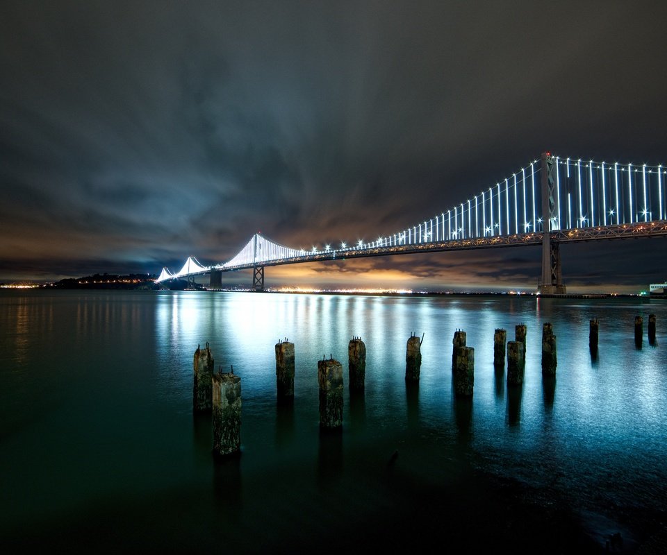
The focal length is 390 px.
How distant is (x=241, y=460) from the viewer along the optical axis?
4.84m

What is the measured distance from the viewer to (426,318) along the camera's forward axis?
94.0 feet

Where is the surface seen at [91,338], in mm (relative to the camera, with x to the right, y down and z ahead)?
(-10780, 2707, 17203)

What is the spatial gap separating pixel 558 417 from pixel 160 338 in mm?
15823

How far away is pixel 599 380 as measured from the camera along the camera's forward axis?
9273mm

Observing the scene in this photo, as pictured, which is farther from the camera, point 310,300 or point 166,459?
point 310,300

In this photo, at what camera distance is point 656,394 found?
26.9 ft

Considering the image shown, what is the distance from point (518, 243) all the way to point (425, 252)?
13.9m

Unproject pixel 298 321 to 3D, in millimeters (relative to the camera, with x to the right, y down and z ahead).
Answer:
(-2320, 2917, 25547)

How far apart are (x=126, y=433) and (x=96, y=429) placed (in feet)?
2.09

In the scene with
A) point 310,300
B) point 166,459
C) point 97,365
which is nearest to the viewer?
point 166,459

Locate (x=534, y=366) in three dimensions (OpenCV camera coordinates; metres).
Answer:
(5.53, 2.45, 10.62)

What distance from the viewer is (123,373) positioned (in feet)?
34.0

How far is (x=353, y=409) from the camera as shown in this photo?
689 centimetres

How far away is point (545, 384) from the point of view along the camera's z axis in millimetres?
8617

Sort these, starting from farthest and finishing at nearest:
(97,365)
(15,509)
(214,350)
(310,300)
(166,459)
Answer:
(310,300) → (214,350) → (97,365) → (166,459) → (15,509)

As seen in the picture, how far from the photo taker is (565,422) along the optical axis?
6.34 meters

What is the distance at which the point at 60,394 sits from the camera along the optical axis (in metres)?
8.35

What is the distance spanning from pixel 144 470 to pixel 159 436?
3.44 feet

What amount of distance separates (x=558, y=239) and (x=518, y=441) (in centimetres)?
5449

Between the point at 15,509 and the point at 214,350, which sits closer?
the point at 15,509

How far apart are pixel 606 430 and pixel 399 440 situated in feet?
11.0

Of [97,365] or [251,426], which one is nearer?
[251,426]
